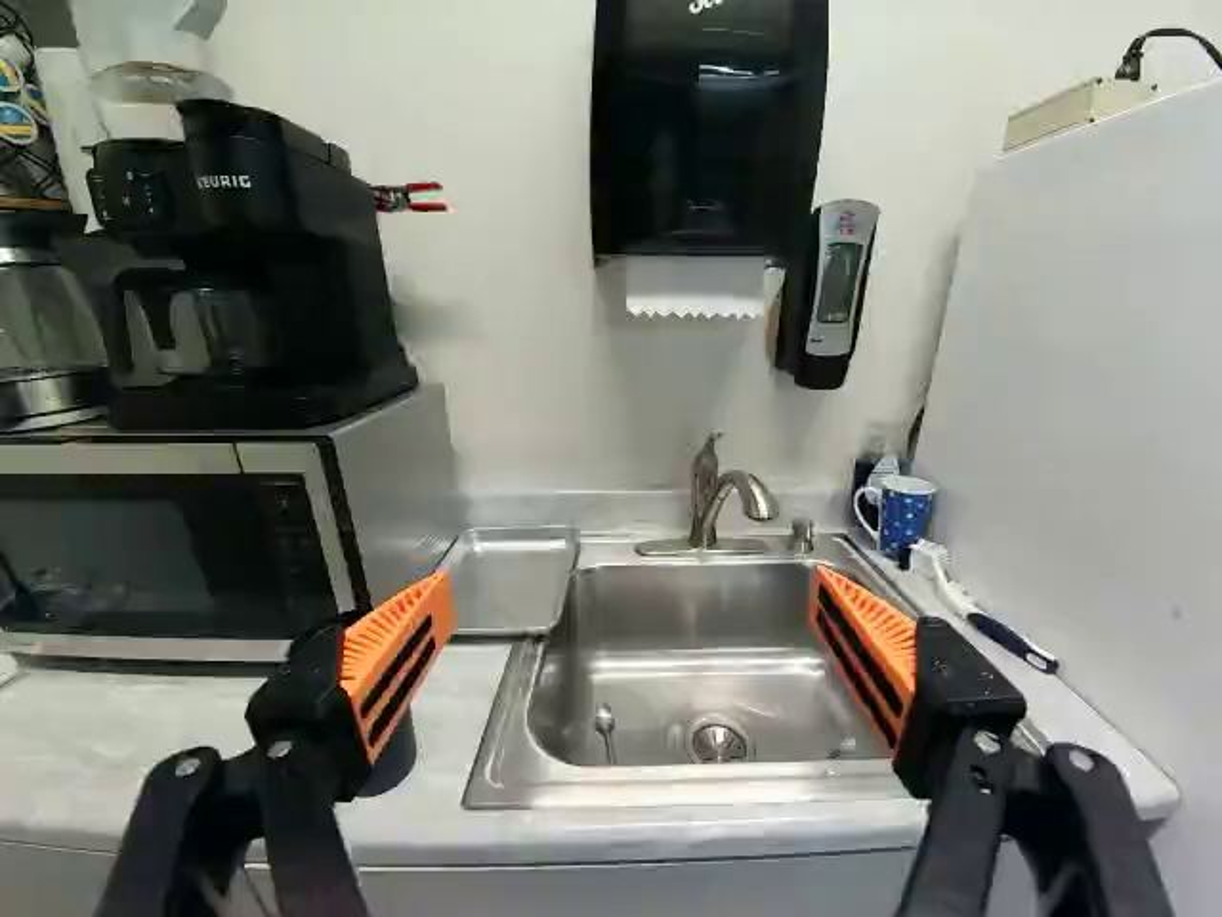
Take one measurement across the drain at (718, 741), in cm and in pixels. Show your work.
True size ≈ 9.5 cm
Endpoints: (690, 741), (747, 741)
Apparent size = 747 − 690 = 57 px
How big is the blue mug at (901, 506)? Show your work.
True size ≈ 14.9 cm
Endpoints: (867, 532), (933, 484)
Apparent size = √((933 − 867)² + (532 − 484)²) = 82 px
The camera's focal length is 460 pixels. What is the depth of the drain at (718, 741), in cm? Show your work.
Depth = focal length × true size / apparent size = 460 × 9.5 / 57 = 76.7 cm
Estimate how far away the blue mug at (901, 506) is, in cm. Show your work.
Depth = focal length × true size / apparent size = 460 × 14.9 / 82 = 83.6 cm
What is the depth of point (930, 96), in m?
0.726
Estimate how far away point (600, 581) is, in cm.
86.3
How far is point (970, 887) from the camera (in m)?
0.078
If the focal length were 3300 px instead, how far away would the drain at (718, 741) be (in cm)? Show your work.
Depth = focal length × true size / apparent size = 3300 × 9.5 / 57 = 550.0 cm
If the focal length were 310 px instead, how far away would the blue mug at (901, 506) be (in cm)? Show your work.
Depth = focal length × true size / apparent size = 310 × 14.9 / 82 = 56.3 cm
